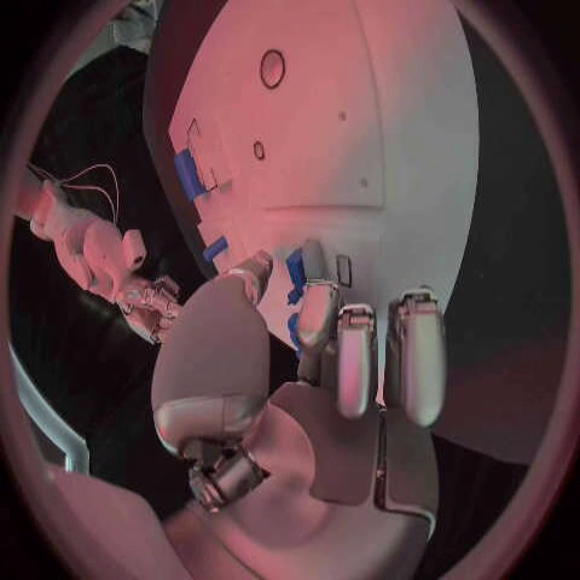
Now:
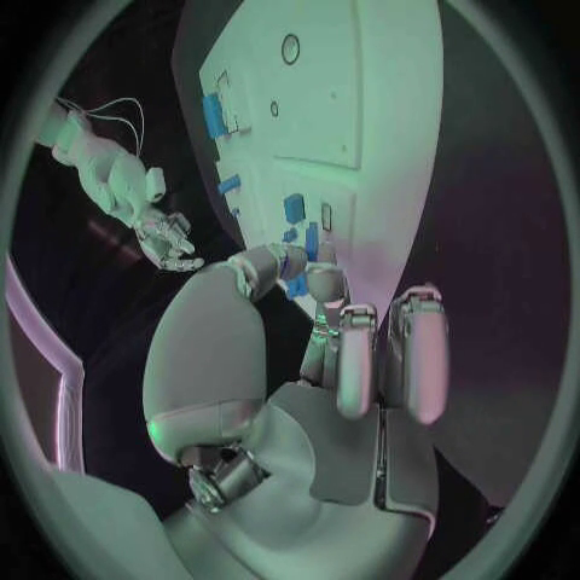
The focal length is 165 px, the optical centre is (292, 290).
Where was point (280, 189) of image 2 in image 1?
[279, 245]
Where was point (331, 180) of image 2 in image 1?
[347, 226]
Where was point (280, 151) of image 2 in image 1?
[274, 201]
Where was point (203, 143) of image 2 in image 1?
[182, 206]
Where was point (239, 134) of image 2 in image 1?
[220, 190]
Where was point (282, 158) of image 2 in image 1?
[276, 210]
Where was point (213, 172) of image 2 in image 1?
[196, 237]
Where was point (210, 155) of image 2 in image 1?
[191, 219]
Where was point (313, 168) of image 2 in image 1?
[321, 215]
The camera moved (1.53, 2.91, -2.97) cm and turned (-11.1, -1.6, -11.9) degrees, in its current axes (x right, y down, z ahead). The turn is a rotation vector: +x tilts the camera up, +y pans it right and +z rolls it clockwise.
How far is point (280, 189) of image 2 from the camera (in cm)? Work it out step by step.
In image 1: (279, 245)
Lens distortion: too large to triangulate
Estimated depth ~ 18.3 cm
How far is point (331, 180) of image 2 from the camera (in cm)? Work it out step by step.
In image 1: (347, 226)
Lens distortion: too large to triangulate
Estimated depth ~ 12.6 cm
